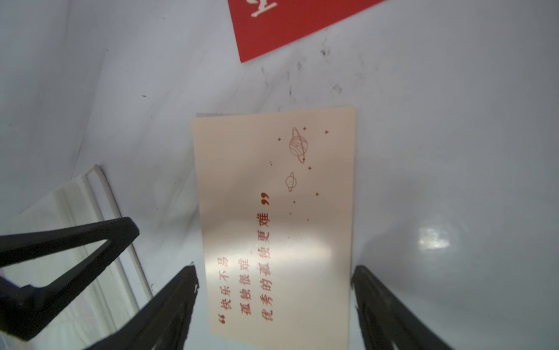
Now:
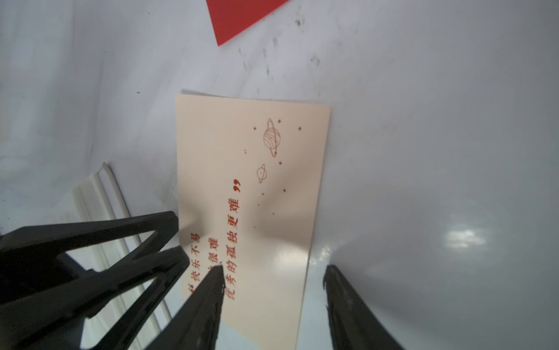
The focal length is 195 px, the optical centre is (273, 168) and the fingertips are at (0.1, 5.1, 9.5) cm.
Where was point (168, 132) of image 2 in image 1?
[177, 139]
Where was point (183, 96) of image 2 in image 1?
[200, 119]
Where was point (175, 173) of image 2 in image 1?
[186, 185]
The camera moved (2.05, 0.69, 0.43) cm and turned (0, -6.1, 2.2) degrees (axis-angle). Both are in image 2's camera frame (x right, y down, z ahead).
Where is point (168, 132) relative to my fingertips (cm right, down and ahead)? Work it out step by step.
In image 1: (177, 139)
Lens distortion: small
Corrected for the turn = (177, 139) rotated by (0, 6.1, -2.2) degrees = (201, 143)
Parallax in x = 201 - 168 = 33 px
Pixels from centre = 201 - 273 = -72 px
Depth = (focal length · move right - pixels from centre · move ahead) / parallax = (195 · 2.05 - (-72) · 0.43) / 33 = (399.75 - (-30.96)) / 33 = 430.71 / 33 = 13.1 cm
Right of the camera ≈ -7.0 cm
Down from the camera ≈ -2.2 cm
From the fingertips = (right, down, depth) - fingertips = (-7.0, -2.2, 13.1) - (0.1, 5.1, 9.5) = (-7.1, -7.3, 3.6) cm
Is that point where the fingertips would close? no
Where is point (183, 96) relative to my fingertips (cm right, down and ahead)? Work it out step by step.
In image 1: (200, 119)
Lens distortion: small
Corrected for the turn = (200, 119) rotated by (0, 6.1, -2.2) degrees = (221, 123)
Parallax in x = 221 - 183 = 38 px
Pixels from centre = 221 - 273 = -52 px
Depth = (focal length · move right - pixels from centre · move ahead) / parallax = (195 · 2.05 - (-52) · 0.43) / 38 = (399.75 - (-22.36)) / 38 = 422.11 / 38 = 11.1 cm
Right of the camera ≈ -5.1 cm
Down from the camera ≈ -3.8 cm
From the fingertips = (right, down, depth) - fingertips = (-5.1, -3.8, 11.1) - (0.1, 5.1, 9.5) = (-5.2, -8.9, 1.6) cm
Is that point where the fingertips would close? no
